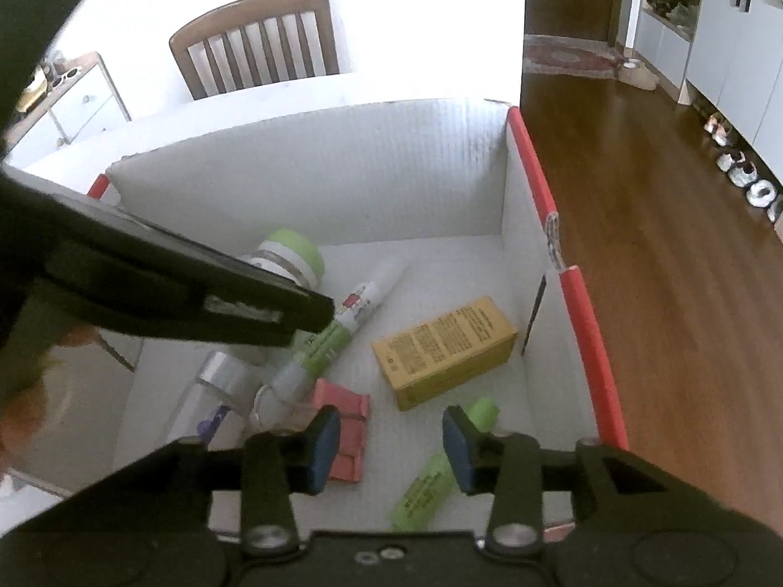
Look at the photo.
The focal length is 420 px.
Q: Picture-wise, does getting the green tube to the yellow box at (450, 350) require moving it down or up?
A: up
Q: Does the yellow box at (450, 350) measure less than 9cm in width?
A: Yes.
